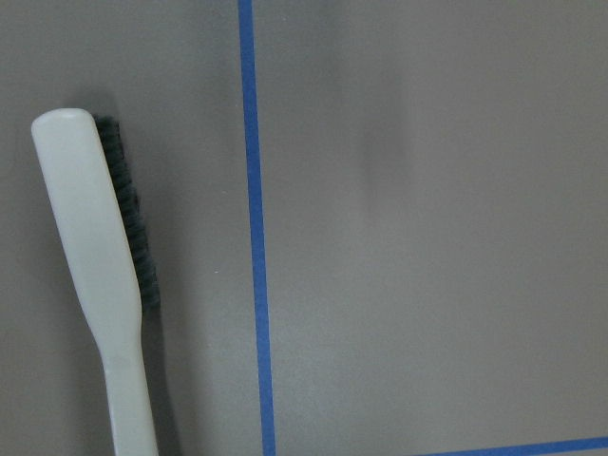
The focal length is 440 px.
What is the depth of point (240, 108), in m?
0.322
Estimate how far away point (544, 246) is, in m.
0.347
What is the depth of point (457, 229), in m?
0.341
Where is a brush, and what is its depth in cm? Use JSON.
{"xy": [79, 149], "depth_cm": 27.4}
